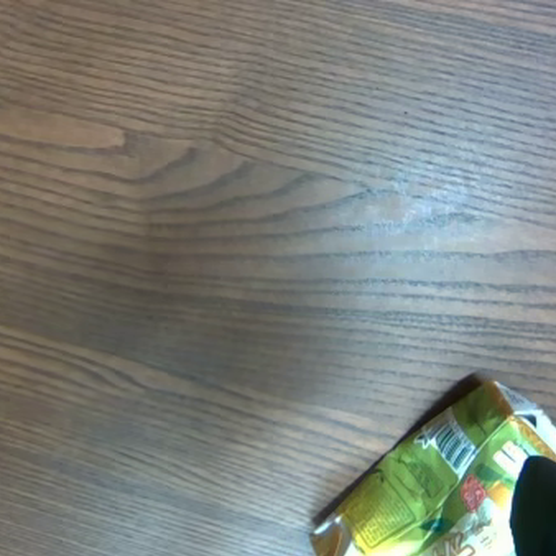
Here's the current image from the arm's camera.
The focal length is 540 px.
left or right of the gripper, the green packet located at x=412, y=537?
right
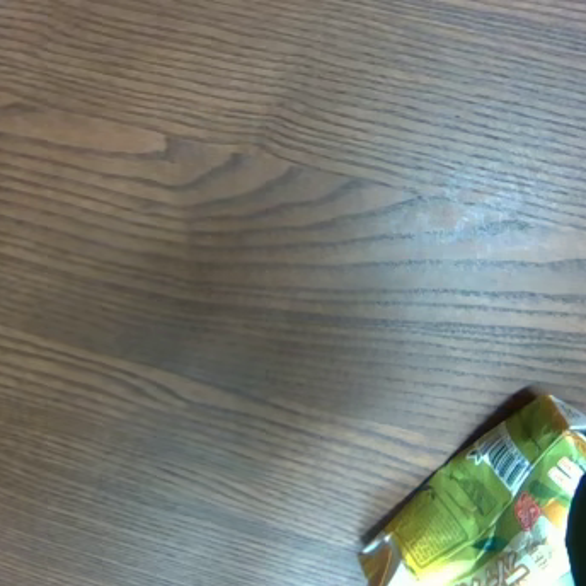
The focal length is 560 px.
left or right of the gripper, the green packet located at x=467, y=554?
right
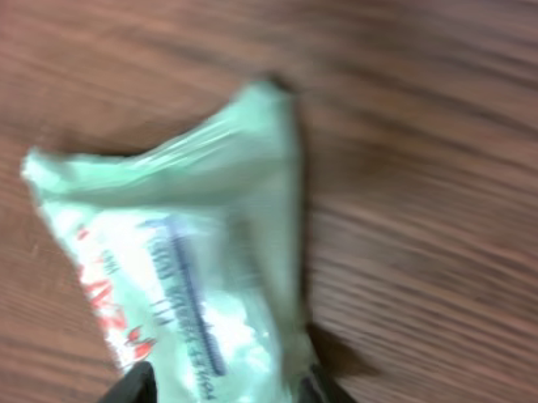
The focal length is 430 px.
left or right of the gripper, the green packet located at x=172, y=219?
left
